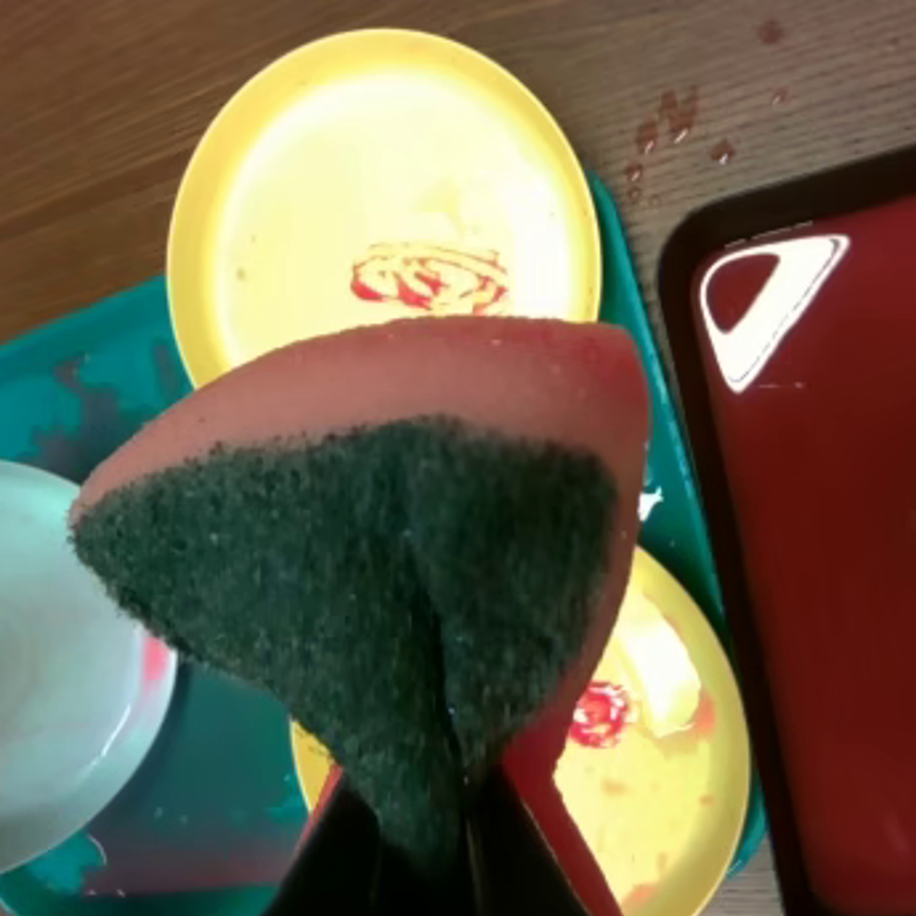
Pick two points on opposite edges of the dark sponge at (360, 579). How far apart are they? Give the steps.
Physical size ≈ 3.2 cm
Opposite edges: (266, 687), (489, 434)
Apparent size = sqrt((489 - 266)^2 + (687 - 434)^2) = 337 px
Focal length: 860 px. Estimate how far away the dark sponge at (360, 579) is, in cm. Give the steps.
Distance from the camera = focal length * physical size / apparent size = 860 * 3.2 / 337 = 8.2 cm
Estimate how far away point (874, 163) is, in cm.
28.6
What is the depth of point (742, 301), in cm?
31.4
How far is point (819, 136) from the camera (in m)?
0.305
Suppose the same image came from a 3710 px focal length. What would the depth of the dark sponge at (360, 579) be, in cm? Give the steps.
Distance from the camera = focal length * physical size / apparent size = 3710 * 3.2 / 337 = 35.2 cm
